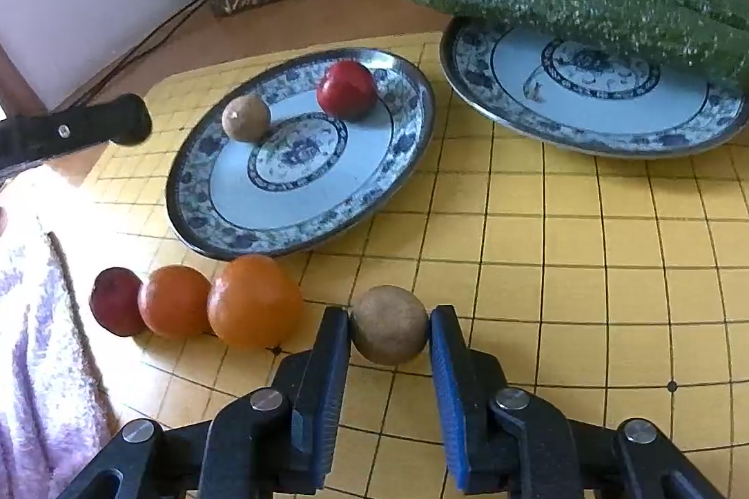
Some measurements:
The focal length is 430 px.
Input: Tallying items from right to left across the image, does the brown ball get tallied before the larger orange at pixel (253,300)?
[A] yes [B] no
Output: [A] yes
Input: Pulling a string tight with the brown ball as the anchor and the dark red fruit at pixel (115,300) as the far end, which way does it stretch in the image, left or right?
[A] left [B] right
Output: [A] left
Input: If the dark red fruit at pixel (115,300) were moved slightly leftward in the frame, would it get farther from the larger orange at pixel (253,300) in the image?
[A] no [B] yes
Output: [B] yes
